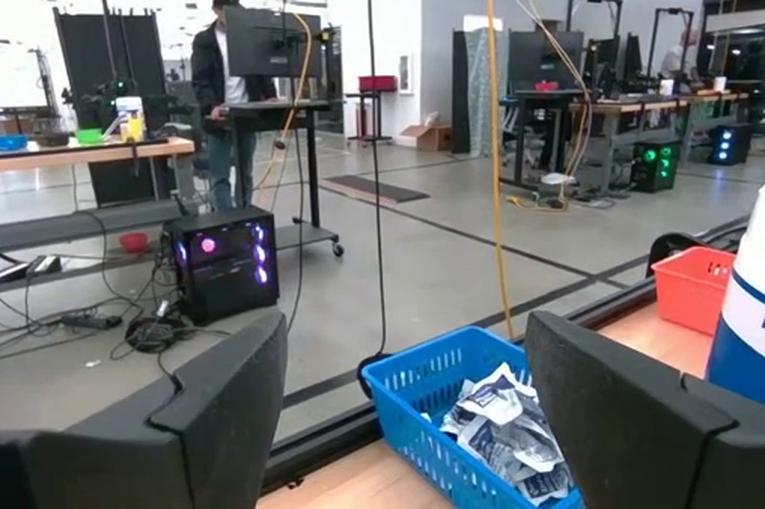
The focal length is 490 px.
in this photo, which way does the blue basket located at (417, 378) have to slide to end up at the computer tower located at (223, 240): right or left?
Left.
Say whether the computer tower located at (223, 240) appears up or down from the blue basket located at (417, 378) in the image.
Up.
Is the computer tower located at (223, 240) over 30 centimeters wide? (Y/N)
Y.
